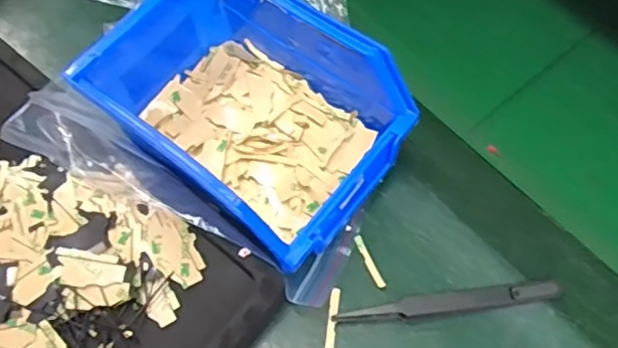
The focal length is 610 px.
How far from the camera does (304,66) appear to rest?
1.134 ft

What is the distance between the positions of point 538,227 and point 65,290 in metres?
0.244

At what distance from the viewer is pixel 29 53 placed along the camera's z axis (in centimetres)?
40.7

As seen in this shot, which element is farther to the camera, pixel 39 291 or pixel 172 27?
pixel 172 27

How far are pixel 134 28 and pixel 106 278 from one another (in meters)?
0.125

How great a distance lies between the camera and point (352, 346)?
0.300 metres

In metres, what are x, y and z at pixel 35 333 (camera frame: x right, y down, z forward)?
(-0.130, 0.076, 0.289)

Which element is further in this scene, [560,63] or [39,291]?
[560,63]

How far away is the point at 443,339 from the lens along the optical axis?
30.2cm

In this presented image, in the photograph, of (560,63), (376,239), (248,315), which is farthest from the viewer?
(560,63)

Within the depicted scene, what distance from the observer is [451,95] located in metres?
0.391

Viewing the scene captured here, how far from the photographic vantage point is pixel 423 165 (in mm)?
344

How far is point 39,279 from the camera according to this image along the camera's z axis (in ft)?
0.983

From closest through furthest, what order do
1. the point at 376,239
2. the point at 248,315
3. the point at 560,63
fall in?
the point at 248,315
the point at 376,239
the point at 560,63

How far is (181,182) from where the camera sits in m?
0.324

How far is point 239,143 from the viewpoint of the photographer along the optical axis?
32.9 centimetres

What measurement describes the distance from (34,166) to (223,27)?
5.32 inches

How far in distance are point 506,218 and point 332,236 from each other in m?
0.096

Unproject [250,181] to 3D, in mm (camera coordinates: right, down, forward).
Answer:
(-32, 4, 326)

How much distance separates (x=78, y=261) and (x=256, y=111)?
4.73 inches

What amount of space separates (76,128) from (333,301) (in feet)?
0.555

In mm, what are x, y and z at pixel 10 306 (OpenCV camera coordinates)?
(-146, 65, 296)

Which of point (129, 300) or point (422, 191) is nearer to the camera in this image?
point (129, 300)
